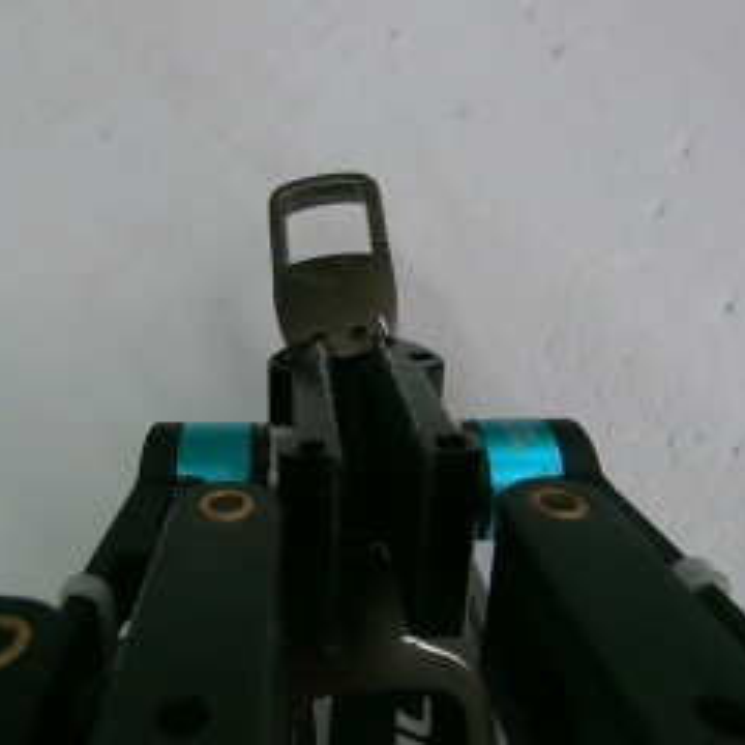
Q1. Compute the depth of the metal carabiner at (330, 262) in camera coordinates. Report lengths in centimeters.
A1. 12.4cm.

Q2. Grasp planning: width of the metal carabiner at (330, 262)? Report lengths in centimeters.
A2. 2.1cm.

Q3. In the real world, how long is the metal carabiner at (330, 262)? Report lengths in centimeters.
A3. 3.4cm.

